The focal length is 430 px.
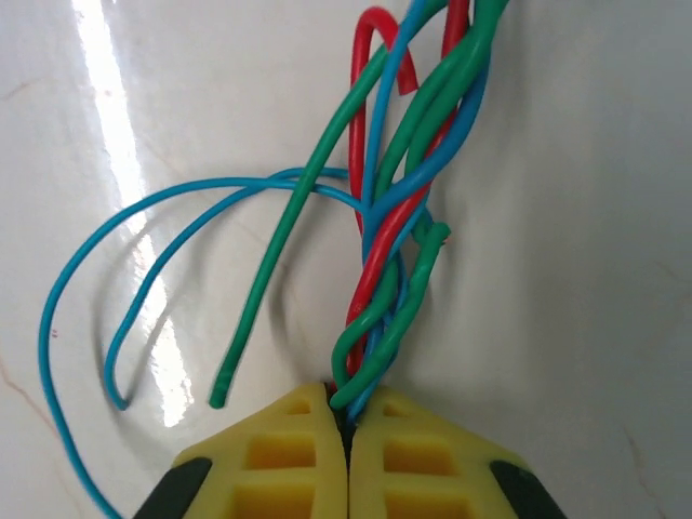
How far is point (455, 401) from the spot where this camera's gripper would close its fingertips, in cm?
2.4

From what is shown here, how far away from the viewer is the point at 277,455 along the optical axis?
0.238 ft

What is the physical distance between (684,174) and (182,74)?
104 mm

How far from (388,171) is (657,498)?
0.337 ft

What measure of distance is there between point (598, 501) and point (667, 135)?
8.4cm

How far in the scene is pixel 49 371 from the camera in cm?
9.2

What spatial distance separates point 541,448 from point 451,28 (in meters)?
0.091

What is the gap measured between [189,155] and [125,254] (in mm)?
25

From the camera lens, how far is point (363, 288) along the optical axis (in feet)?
0.244

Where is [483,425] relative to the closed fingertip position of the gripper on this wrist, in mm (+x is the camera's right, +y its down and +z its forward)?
(31, 4, 3)

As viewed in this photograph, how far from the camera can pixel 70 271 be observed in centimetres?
8.7

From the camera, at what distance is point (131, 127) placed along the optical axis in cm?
8.4

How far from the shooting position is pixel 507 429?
0.317 ft

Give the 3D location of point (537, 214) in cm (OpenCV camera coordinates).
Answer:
(4.0, -0.9, 8.8)

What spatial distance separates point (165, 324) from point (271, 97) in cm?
5.3

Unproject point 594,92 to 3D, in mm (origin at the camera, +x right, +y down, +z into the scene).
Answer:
(50, -33, 84)

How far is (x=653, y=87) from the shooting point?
0.276 feet

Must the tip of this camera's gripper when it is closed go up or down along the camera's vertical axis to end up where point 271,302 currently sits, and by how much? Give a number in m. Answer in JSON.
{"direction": "up", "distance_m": 0.025}

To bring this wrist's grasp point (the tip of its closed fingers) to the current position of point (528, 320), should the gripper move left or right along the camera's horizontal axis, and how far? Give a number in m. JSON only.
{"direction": "right", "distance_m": 0.039}

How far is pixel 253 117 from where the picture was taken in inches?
3.32

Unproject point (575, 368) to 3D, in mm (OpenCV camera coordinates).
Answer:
(52, 24, 94)

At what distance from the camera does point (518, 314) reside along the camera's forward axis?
92mm
